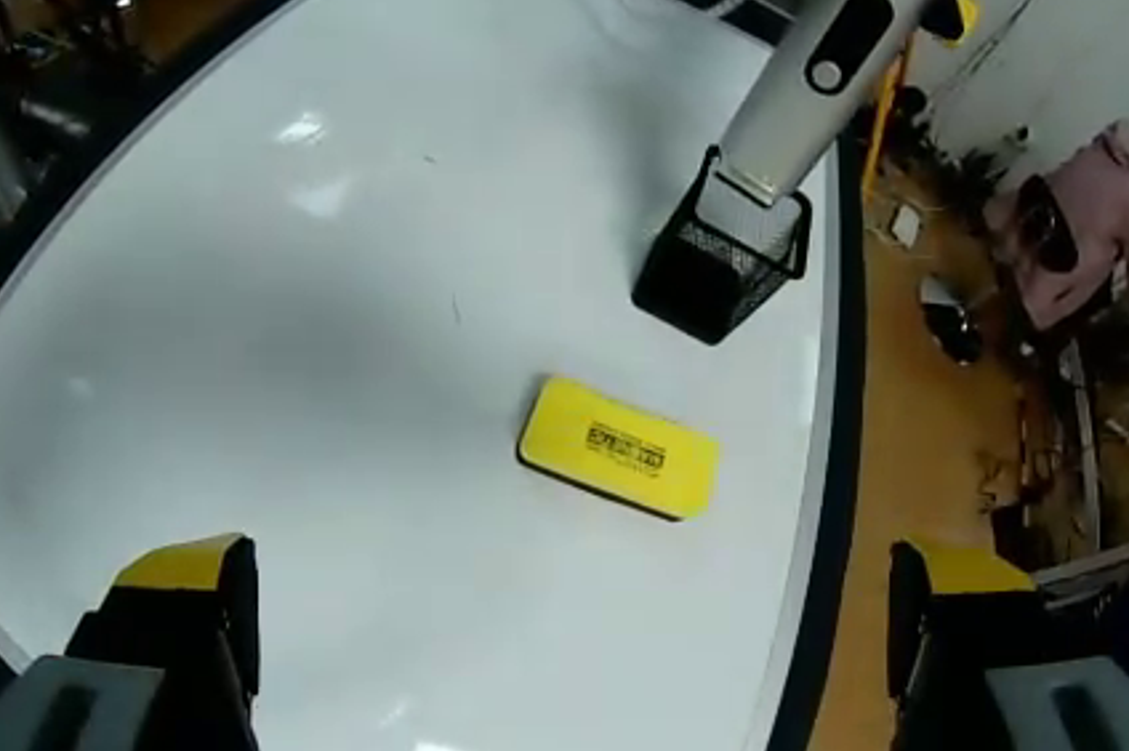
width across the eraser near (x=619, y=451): 5.3 centimeters.
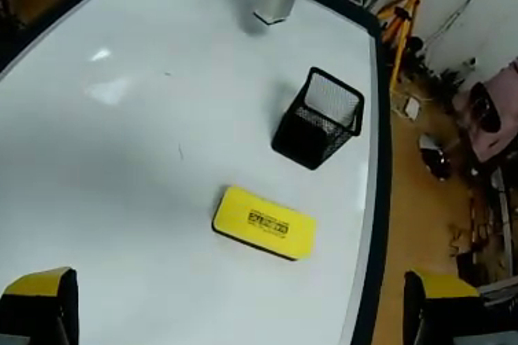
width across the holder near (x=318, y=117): 7.7 centimeters.
